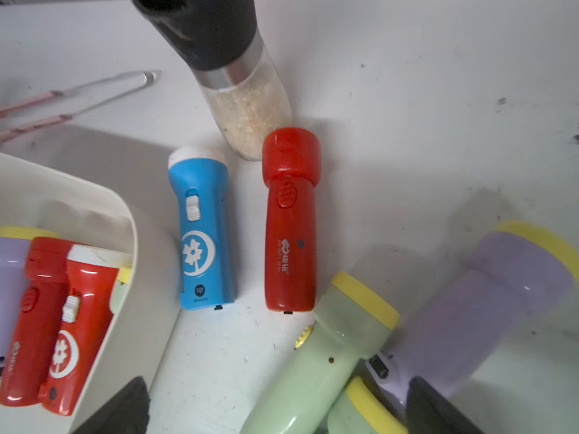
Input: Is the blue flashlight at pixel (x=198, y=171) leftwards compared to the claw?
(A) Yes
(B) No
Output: A
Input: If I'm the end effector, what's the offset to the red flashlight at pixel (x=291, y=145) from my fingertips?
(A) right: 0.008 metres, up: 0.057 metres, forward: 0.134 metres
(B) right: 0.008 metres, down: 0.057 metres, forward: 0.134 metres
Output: A
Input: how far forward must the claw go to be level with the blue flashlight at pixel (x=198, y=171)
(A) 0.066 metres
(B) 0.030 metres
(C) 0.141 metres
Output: C
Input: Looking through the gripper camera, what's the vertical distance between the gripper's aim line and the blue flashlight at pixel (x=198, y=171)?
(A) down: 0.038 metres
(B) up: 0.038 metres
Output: B
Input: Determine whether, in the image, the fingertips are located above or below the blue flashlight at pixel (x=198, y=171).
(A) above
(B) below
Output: B
